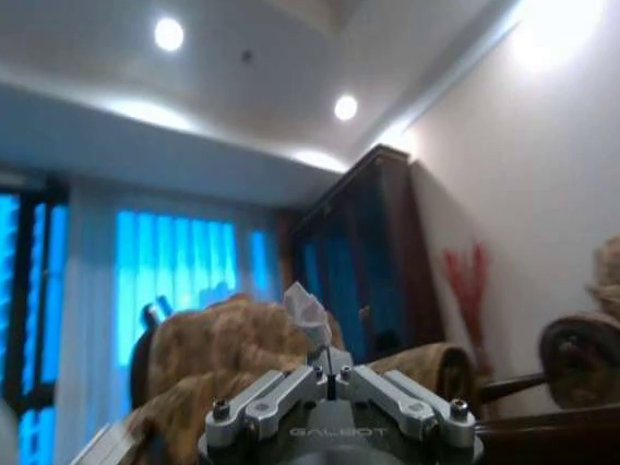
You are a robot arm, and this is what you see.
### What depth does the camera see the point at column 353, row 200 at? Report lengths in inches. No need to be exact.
That's 129 in.

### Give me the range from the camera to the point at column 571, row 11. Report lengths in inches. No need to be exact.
Roughly 91 in.

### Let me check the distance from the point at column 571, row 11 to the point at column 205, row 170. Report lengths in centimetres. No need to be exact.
Approximately 298 cm.

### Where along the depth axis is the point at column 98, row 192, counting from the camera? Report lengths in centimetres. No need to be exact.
Looks like 326 cm.

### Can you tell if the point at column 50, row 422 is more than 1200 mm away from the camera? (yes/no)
yes

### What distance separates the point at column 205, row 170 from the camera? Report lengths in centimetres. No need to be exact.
341 cm.

